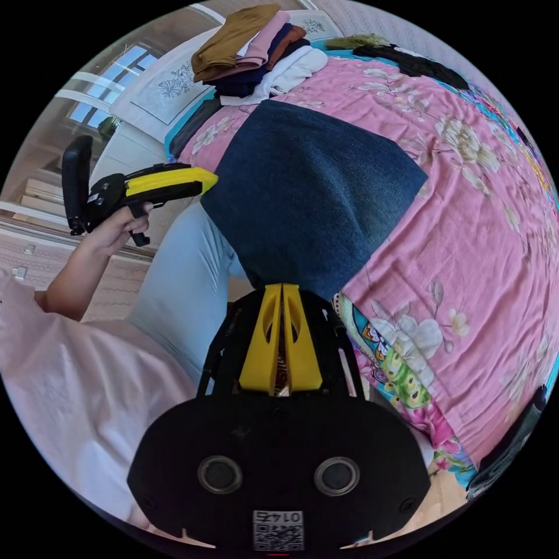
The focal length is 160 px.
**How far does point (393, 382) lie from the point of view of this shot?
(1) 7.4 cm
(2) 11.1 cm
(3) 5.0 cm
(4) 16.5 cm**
(4)

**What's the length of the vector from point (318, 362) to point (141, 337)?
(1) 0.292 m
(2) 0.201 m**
(1)

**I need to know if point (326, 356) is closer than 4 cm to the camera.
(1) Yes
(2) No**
(2)

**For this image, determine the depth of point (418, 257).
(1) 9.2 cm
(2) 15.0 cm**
(2)

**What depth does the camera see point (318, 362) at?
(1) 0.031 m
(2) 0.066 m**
(2)

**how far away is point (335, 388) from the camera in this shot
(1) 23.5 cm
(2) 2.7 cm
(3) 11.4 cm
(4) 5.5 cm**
(4)

